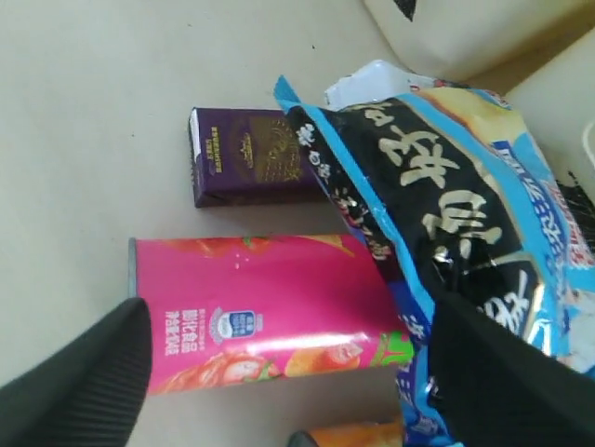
How much should the claw move across and up or down to aim at the dark purple box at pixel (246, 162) (millimetres)? Format: JSON Positive means right and up. Answer: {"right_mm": -25, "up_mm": 7}
How far in front of the end effector tip, along its axis, is the dark purple box (millimetres)? Format: JSON Answer: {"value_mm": 138}
